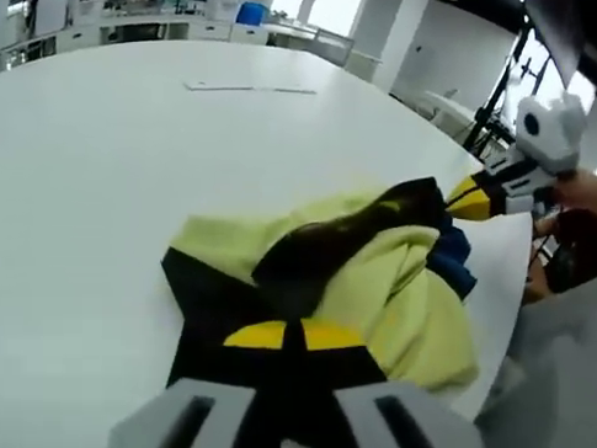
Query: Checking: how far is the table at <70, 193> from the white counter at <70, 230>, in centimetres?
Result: 4.9
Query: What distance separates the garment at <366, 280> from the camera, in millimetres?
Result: 158
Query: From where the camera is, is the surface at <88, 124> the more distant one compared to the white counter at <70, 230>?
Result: yes
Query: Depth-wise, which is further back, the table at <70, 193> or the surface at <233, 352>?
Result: table at <70, 193>
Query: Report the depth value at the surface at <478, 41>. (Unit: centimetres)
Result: 292.7
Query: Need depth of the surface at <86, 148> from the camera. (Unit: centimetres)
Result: 21.6
